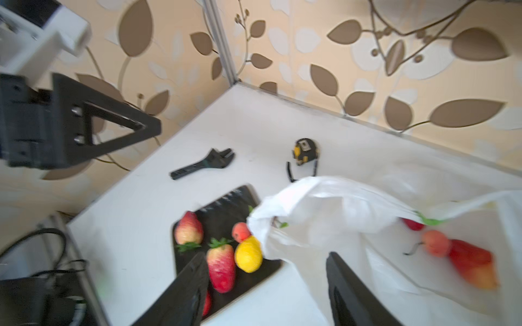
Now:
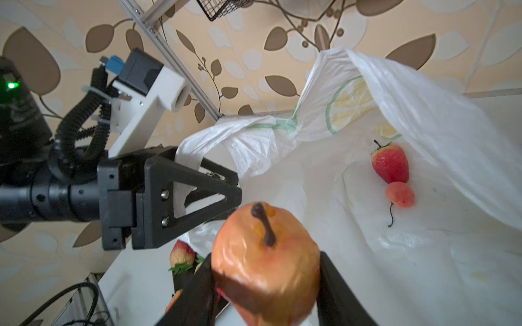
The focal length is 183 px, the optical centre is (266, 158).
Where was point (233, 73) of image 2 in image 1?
[276, 44]
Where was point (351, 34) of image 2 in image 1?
[428, 66]
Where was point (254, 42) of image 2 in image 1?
[318, 23]
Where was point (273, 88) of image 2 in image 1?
[313, 80]
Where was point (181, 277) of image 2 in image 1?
[185, 254]
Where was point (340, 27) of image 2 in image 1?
[422, 53]
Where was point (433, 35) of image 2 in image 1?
[503, 103]
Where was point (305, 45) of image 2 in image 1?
[374, 53]
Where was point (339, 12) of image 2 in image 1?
[431, 39]
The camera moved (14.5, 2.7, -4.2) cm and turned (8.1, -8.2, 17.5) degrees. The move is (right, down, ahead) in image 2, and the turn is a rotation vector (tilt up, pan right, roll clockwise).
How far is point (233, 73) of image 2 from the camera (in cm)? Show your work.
Same point in image 1: (276, 44)
Lens distortion: small, but non-square pixels can throw off triangulation
Estimated depth ~ 66.9 cm
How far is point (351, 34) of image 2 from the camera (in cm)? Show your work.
Same point in image 1: (428, 66)
Lens distortion: small, but non-square pixels can throw off triangulation
Estimated depth ~ 41.5 cm
